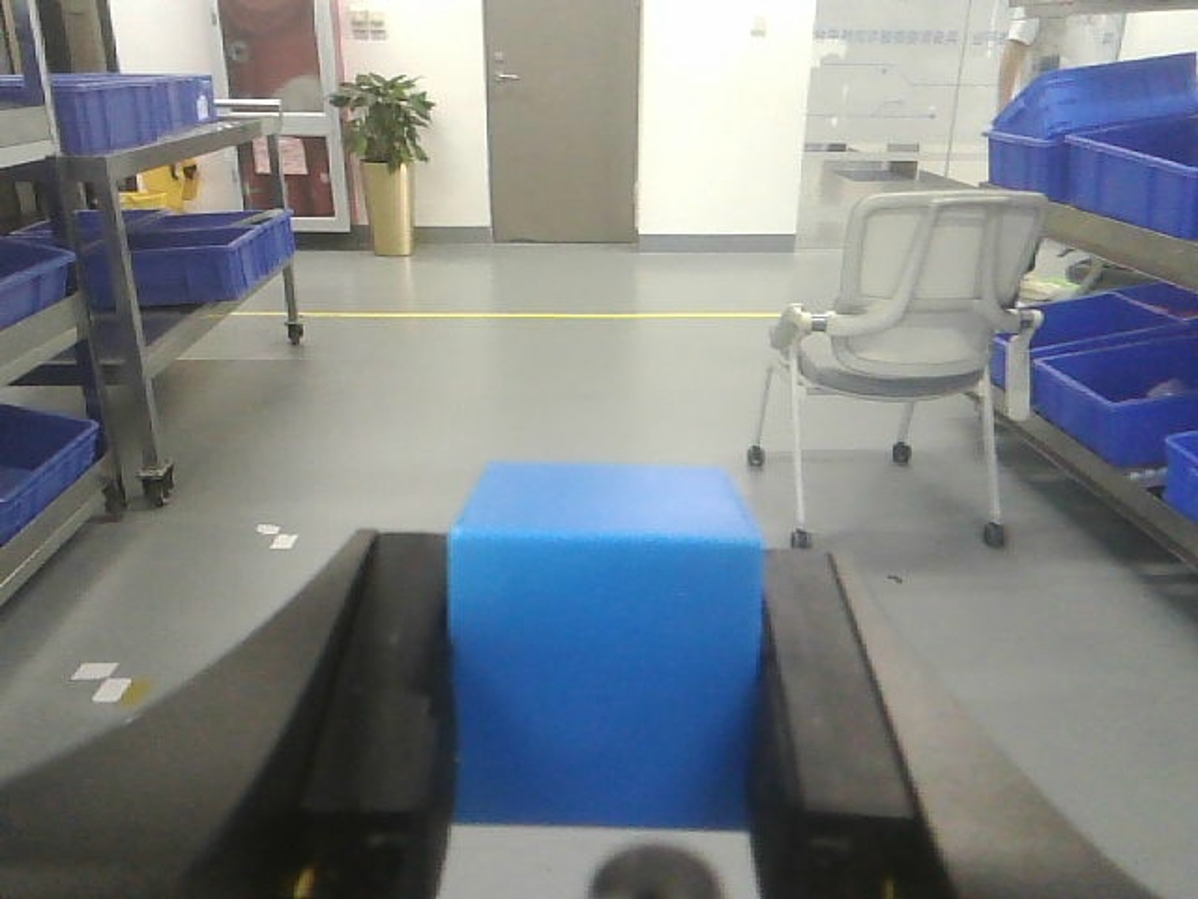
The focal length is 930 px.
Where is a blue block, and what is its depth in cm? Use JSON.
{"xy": [605, 581], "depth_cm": 9.0}
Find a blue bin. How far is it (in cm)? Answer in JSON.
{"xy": [47, 450], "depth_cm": 213.3}
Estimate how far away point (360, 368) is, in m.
3.384
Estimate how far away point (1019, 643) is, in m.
1.830
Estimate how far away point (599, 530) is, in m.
0.090
